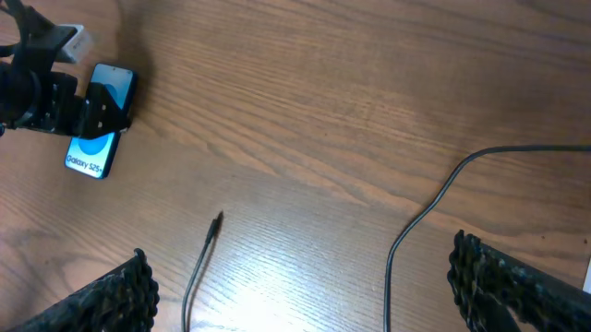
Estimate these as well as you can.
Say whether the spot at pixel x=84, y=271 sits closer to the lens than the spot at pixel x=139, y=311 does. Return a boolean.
False
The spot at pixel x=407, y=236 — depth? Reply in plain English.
Around 30.9 cm.
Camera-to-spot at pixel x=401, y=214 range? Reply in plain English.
About 31.3 cm from the camera.
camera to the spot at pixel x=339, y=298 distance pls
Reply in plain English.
It's 31.9 cm away.
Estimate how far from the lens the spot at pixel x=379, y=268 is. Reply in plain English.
Close to 31.3 cm.
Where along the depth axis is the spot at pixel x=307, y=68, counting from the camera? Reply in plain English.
35.5 cm from the camera.
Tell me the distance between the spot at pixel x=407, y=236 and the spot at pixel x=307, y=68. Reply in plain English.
The distance is about 21.9 cm.
